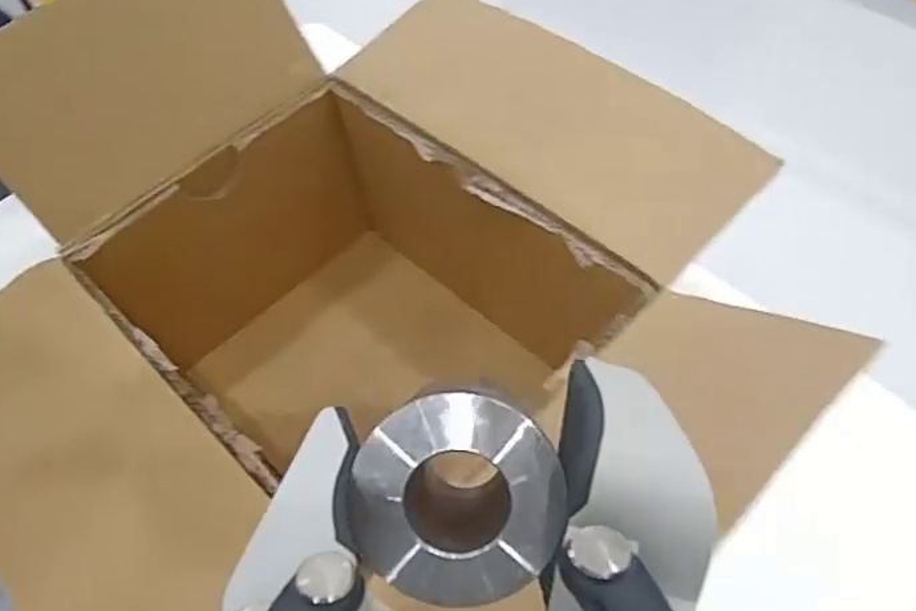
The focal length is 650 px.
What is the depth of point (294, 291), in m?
0.568
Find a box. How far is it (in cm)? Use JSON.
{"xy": [279, 241], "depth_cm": 52.8}
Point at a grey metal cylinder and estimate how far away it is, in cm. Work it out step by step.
Location: (456, 504)
Endpoints: (458, 391), (458, 606)
Apparent span = 606 - 391 = 215 px
True span: about 3.5 cm
Depth = focal length * true span / apparent span = 650 * 3.5 / 215 = 10.6 cm
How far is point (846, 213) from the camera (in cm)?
136.8
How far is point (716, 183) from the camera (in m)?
0.385
